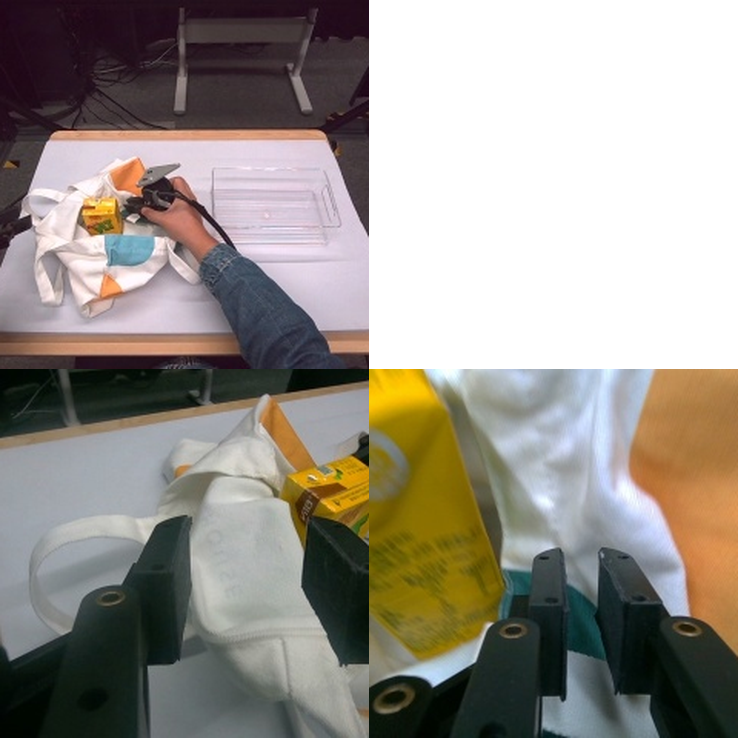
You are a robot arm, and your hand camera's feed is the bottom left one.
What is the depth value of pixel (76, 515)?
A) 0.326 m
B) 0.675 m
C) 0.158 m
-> A
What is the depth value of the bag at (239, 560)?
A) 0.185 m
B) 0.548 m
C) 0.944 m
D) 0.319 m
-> A
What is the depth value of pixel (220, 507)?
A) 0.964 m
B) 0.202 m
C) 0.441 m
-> B
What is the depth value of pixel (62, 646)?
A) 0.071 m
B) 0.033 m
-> A
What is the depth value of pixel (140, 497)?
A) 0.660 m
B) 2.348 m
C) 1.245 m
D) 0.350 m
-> D
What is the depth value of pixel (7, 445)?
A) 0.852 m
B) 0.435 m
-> B
